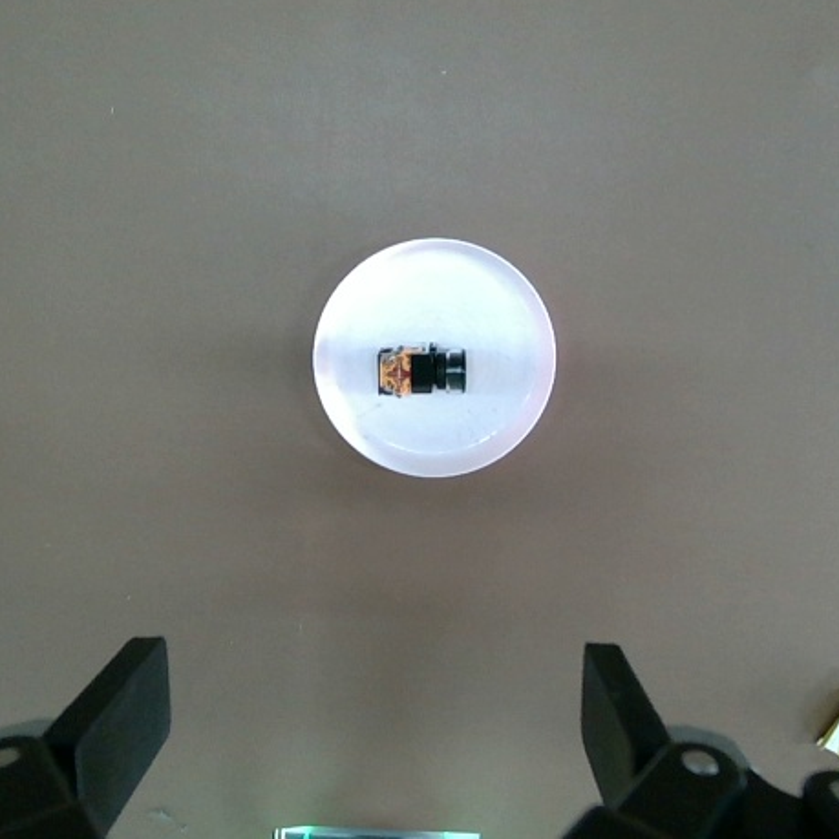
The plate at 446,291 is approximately 18.7 cm in width.
